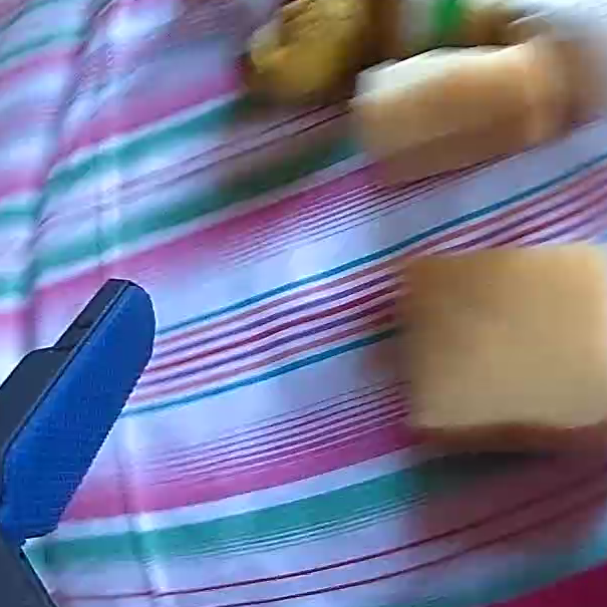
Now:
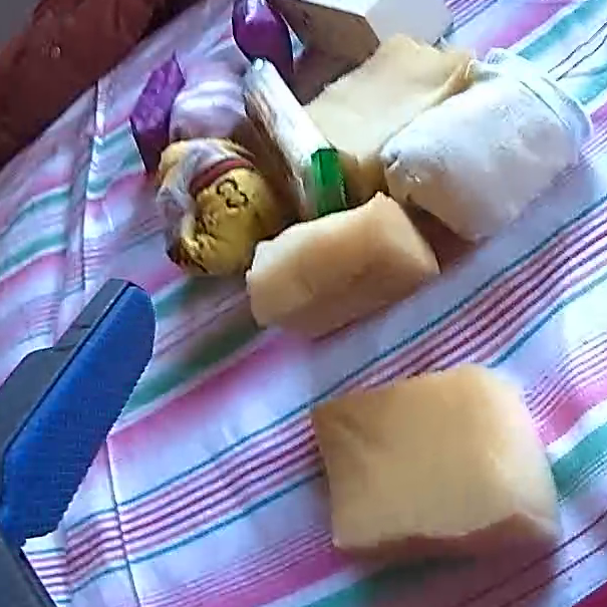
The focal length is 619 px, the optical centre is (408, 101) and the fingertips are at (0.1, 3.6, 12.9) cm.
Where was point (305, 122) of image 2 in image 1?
out of view
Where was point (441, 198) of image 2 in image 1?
[572, 64]
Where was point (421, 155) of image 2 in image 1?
[558, 14]
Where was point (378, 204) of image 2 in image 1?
[520, 52]
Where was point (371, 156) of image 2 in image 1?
[492, 5]
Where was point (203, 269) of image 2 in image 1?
[274, 84]
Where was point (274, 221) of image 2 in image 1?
[369, 47]
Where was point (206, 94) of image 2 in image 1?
out of view
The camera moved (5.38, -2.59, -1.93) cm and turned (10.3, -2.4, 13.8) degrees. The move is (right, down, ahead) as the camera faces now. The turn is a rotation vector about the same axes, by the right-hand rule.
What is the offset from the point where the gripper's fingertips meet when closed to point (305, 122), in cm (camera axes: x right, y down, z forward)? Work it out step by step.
In image 1: out of view, so can't triangulate
Estimated depth ≈ 27.0 cm
Right of the camera = (x - centre x) × depth / focal length = (305 - 408) × 27.0 / 619 = -4.5 cm
Down from the camera = (y - centre y) × depth / focal length = (122 - 101) × 27.0 / 619 = 0.9 cm
From the fingertips = (right, down, depth) - fingertips = (-4.5, 0.9, 27.0) - (0.1, 3.6, 12.9) = (-4.6, -2.7, 14.1) cm
Would closing now pinch that exact spot? no
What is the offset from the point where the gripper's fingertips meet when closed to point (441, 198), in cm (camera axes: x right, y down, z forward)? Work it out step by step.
In image 1: (572, 64)
Lens distortion: small
Without the rotation = (572, 64) rotated by (-10.3, 2.4, -13.8) degrees = (599, 133)
Disparity in x = 599 - 441 = 158 px
Pixels from centre = 599 - 408 = 191 px
Depth = (focal length × move right - pixels from centre × move ahead) / disparity = (619 × 5.38 - 191 × (-1.93)) / 158 = (3330.22 - (-368.63)) / 158 = 3698.85 / 158 = 23.4 cm
Right of the camera = (x - centre x) × depth / focal length = (441 - 408) × 23.4 / 619 = 1.2 cm
Down from the camera = (y - centre y) × depth / focal length = (198 - 101) × 23.4 / 619 = 3.7 cm
From the fingertips = (right, down, depth) - fingertips = (1.2, 3.7, 23.4) - (0.1, 3.6, 12.9) = (1.1, 0.1, 10.5) cm
Would closing now pinch that exact spot? no
